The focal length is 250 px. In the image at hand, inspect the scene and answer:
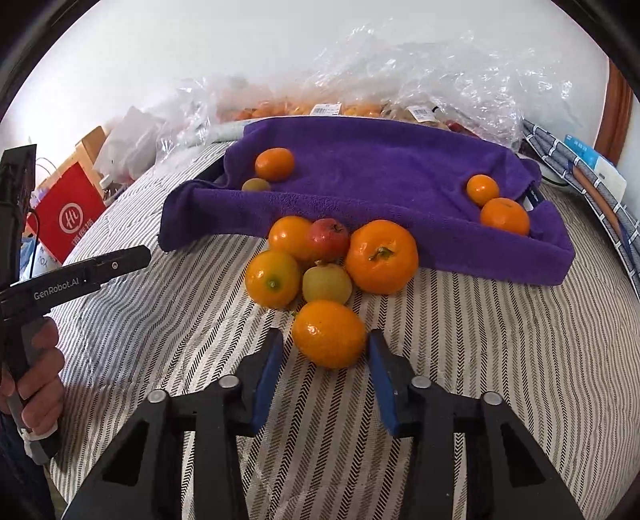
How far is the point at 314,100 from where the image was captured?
361 mm

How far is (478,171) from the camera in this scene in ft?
0.72

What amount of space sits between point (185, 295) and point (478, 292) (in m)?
0.20

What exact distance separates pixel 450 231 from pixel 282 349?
11.4 cm

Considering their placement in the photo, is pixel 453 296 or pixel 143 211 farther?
pixel 143 211

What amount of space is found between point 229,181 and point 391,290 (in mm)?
178

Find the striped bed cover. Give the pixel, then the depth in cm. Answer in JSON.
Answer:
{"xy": [500, 360], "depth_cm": 10.8}

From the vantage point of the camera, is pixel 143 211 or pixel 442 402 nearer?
pixel 442 402

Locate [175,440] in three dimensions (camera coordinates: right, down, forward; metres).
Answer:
(-0.048, 0.054, 0.054)

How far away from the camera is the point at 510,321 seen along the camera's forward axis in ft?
0.40

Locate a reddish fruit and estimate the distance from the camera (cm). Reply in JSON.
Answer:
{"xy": [328, 239], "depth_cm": 13.0}

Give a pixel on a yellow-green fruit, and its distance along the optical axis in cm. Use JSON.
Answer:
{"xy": [326, 283], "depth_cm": 12.8}

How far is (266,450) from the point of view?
0.09m

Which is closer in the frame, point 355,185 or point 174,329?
point 174,329

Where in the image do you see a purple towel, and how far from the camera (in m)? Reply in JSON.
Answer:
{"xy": [380, 167], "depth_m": 0.237}

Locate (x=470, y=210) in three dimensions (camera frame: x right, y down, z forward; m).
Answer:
(0.124, -0.052, 0.177)

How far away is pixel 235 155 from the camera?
0.765 feet

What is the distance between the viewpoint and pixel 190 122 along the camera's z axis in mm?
301

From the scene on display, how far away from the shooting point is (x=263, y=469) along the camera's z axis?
85 millimetres

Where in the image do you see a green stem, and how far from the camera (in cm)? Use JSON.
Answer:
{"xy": [382, 255], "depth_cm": 12.2}

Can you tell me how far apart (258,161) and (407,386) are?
0.23m

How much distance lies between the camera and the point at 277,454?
9.1cm
